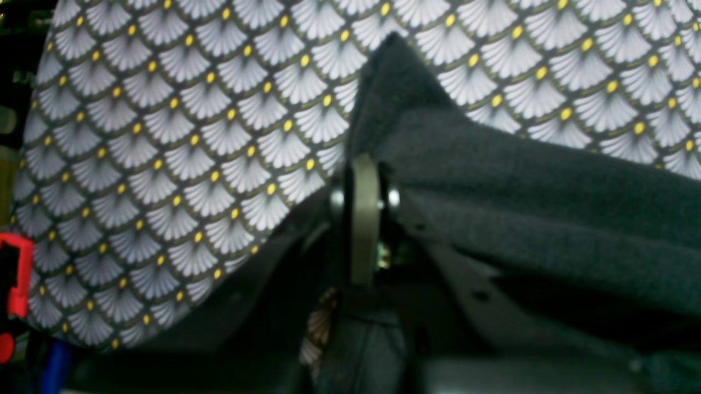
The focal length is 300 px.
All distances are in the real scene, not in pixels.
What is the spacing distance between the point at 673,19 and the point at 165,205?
0.32m

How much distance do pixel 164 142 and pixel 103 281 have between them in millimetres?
100

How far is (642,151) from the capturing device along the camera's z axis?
0.17 m

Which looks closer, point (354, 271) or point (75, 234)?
point (354, 271)

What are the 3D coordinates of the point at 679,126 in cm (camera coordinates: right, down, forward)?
(18.1, -4.1, 16.3)

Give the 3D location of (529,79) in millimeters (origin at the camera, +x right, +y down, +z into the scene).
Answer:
(99, -69, 169)

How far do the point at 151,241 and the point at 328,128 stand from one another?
0.444 feet

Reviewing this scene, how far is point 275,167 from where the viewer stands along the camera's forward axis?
18.4 centimetres

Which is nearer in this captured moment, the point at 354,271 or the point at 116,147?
the point at 354,271

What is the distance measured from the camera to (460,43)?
0.17m

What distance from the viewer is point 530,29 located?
6.62 inches

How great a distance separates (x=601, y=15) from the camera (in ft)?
0.54

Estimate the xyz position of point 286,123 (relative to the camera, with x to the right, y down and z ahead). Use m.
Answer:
(-0.043, -0.047, 0.182)

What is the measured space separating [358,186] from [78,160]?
209mm

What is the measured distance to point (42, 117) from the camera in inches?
7.70

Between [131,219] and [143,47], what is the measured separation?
0.365 ft

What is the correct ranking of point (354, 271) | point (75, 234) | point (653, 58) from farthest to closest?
point (75, 234) → point (653, 58) → point (354, 271)

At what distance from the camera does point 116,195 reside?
0.19m

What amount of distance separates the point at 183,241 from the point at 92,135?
93 mm

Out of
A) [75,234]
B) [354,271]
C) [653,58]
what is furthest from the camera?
[75,234]

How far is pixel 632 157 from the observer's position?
0.17 m

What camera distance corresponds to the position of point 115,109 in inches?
7.55

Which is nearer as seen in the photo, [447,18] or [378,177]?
[378,177]
